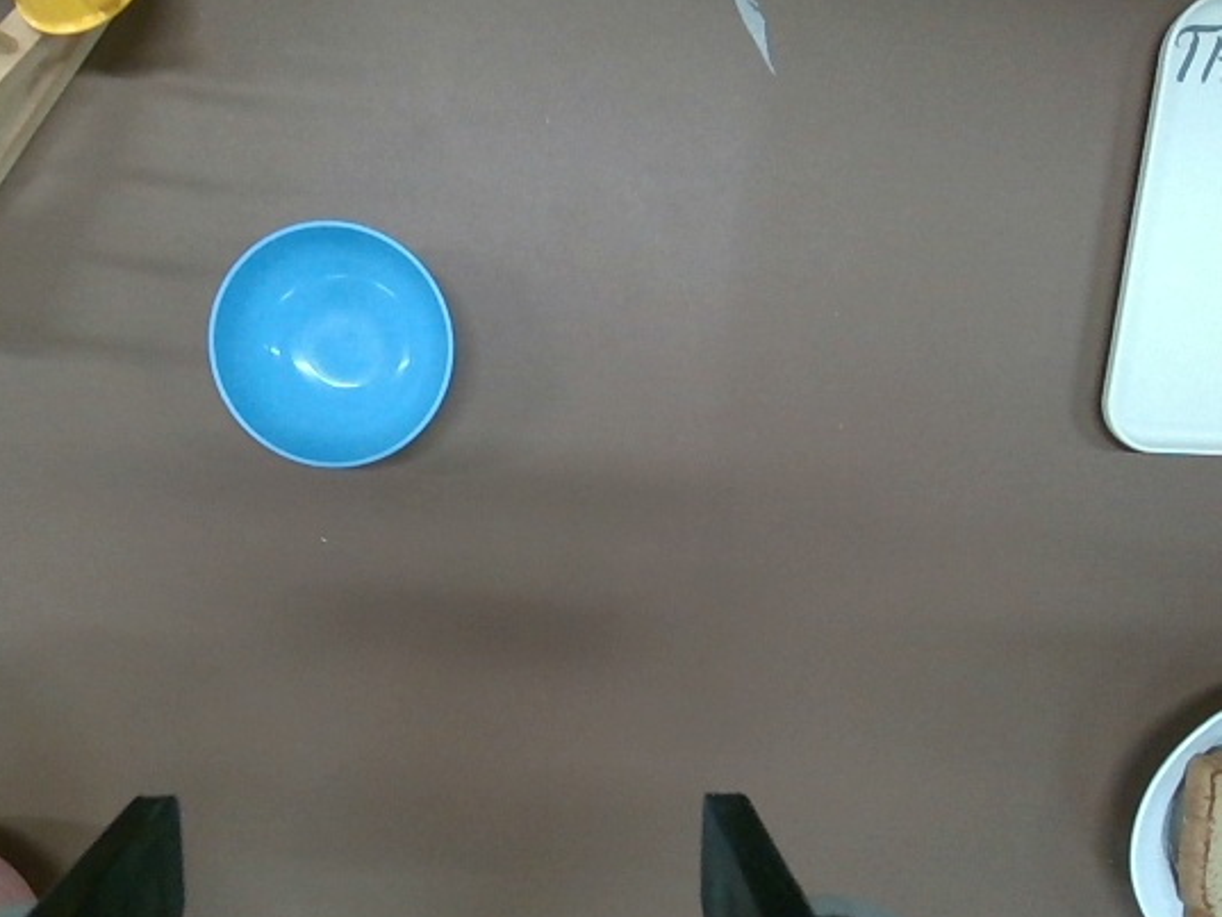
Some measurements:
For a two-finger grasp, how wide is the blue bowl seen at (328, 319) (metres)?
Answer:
~0.134 metres
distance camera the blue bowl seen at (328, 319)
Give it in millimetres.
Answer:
~517 millimetres
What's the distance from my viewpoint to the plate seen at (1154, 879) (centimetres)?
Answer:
~57.6 centimetres
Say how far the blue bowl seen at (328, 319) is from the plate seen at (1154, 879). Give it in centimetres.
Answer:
~64.4 centimetres
